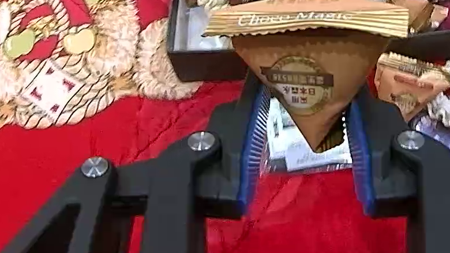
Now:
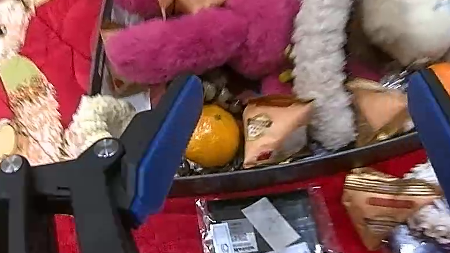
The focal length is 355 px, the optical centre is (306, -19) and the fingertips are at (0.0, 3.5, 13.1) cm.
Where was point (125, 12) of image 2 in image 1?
out of view
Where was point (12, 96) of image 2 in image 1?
[92, 7]
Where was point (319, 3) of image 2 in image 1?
out of view
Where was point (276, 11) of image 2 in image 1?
out of view
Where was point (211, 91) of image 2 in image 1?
out of view
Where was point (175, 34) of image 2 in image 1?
out of view
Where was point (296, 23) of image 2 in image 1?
out of view
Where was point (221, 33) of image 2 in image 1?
out of view
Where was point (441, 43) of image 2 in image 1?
out of view
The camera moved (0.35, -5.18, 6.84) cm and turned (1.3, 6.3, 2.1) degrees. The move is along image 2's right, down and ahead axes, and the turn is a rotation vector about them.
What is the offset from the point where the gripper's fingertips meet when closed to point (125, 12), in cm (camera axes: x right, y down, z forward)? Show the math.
In image 1: out of view, so can't triangulate
Depth ≈ 26.0 cm
Right of the camera ≈ -14.6 cm
Down from the camera ≈ 2.6 cm
Offset = (right, down, depth) - fingertips = (-14.6, 2.6, 26.0) - (0.0, 3.5, 13.1) = (-14.6, -0.9, 12.9) cm
Would the fingertips close on that exact spot? no
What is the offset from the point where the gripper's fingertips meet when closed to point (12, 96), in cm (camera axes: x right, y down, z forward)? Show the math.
In image 1: (92, 7)
Lens distortion: too large to triangulate
Depth ≈ 19.6 cm
Right of the camera ≈ -23.1 cm
Down from the camera ≈ 9.1 cm
Offset = (right, down, depth) - fingertips = (-23.1, 9.1, 19.6) - (0.0, 3.5, 13.1) = (-23.1, 5.6, 6.5) cm
Would the fingertips close on that exact spot? no
